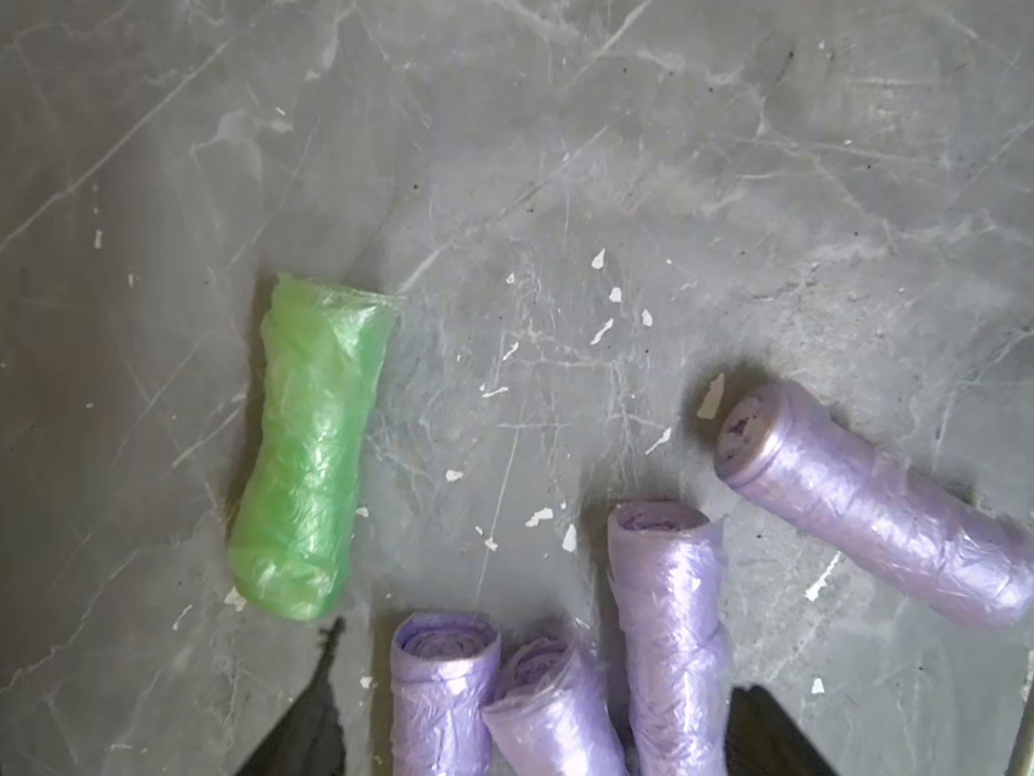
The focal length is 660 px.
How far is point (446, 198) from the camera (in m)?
0.22
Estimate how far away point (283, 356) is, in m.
0.20
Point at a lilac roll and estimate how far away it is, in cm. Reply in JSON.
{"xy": [952, 554], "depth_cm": 20.4}
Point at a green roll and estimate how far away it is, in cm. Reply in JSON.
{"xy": [324, 325], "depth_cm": 19.3}
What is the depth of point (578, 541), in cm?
24.1
